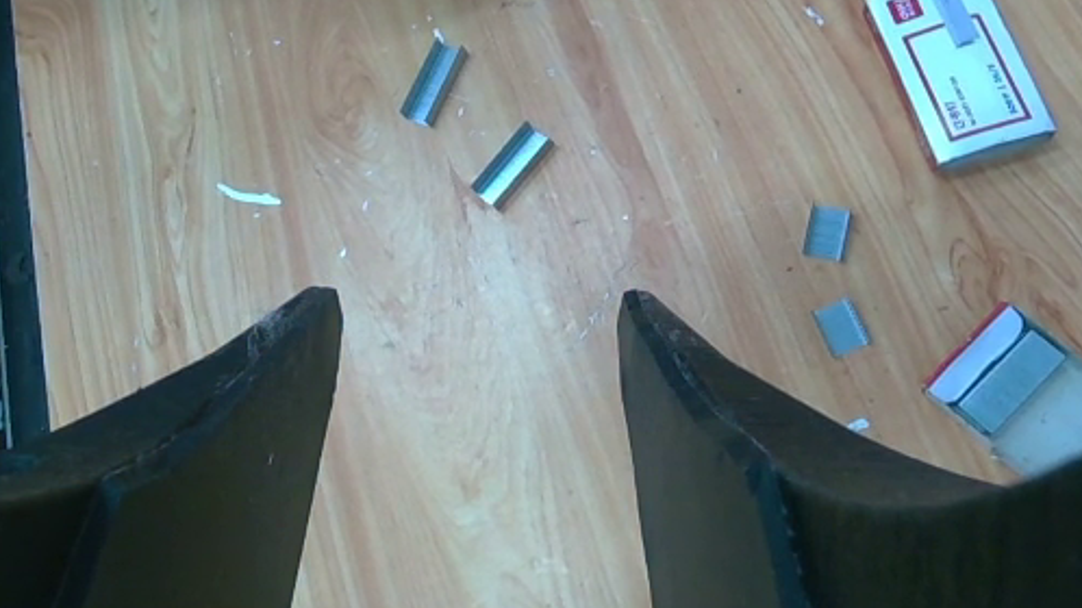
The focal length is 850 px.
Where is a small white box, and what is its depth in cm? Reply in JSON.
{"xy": [946, 42], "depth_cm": 29.1}
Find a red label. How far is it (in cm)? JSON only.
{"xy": [907, 5], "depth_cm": 30.0}
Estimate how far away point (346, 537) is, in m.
0.308
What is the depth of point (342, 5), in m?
0.382
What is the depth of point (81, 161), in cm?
39.5
